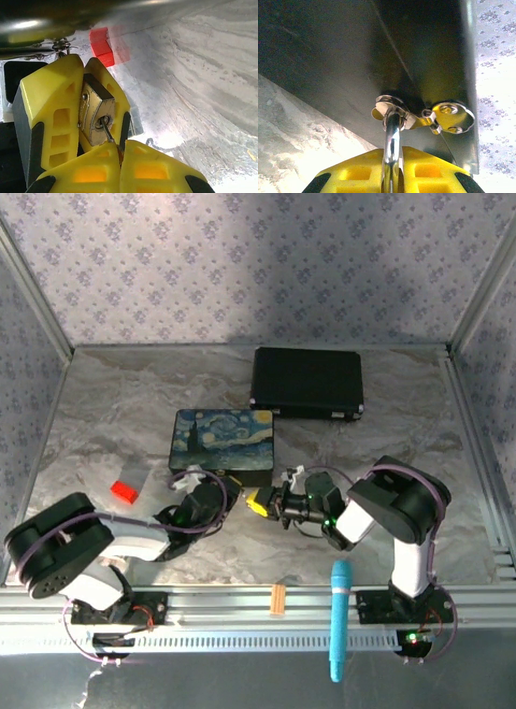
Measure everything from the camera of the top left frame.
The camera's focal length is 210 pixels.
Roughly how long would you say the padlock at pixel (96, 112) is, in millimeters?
33 mm.
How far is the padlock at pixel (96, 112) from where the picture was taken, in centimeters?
9.8 cm.
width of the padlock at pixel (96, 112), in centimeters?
1.8 cm.
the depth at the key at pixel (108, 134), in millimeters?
105 mm.
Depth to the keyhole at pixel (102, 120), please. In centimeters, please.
10.3 cm.
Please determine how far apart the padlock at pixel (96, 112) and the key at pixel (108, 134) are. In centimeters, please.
1.5 cm.
